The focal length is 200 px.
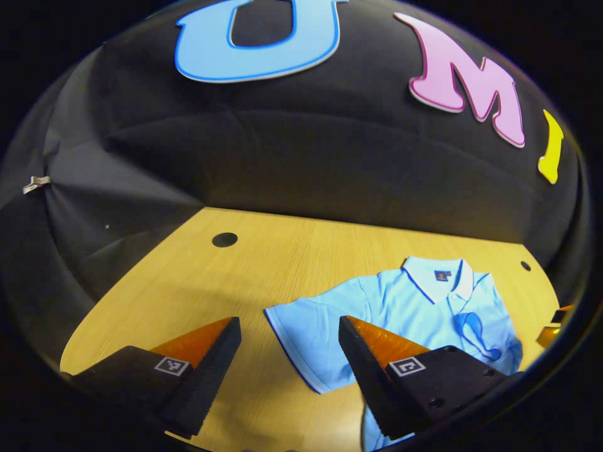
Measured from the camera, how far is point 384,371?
0.07m

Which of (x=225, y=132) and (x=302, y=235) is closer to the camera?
(x=225, y=132)

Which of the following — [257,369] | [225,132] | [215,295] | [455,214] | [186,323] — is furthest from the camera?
[455,214]

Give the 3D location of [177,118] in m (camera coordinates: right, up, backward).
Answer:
(-0.222, 0.228, -0.266)

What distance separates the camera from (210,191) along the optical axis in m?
0.41

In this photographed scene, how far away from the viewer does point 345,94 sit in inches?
9.41

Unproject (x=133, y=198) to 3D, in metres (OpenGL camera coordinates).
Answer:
(-0.401, 0.081, -0.354)

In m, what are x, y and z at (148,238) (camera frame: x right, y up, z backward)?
(-0.397, -0.033, -0.413)

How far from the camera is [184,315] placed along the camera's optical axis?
0.22 m

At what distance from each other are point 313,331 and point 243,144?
0.35 m

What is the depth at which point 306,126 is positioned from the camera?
0.29 m

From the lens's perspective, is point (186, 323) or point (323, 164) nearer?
point (186, 323)

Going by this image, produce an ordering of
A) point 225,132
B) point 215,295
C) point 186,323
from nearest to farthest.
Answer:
1. point 186,323
2. point 215,295
3. point 225,132

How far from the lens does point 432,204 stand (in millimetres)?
361

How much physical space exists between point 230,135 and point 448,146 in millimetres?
392

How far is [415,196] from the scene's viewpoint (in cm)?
35.9

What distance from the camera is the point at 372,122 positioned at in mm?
268

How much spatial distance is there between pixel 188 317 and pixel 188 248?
0.544ft

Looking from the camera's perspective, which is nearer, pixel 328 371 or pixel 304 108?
pixel 328 371

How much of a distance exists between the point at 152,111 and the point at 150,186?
20.3 cm

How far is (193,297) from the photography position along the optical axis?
244 mm

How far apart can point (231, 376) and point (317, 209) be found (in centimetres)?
37.4

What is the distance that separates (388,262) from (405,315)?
12.2 cm
